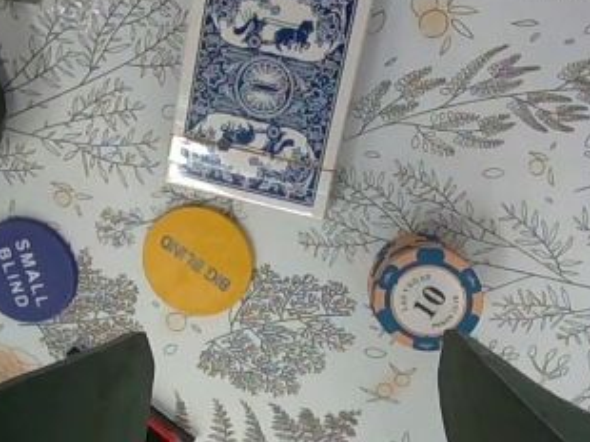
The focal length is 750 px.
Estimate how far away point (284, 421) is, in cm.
33.5
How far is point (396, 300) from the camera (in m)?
0.279
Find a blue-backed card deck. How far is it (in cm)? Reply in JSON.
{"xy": [275, 23], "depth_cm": 27.1}
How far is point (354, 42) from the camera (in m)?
0.268
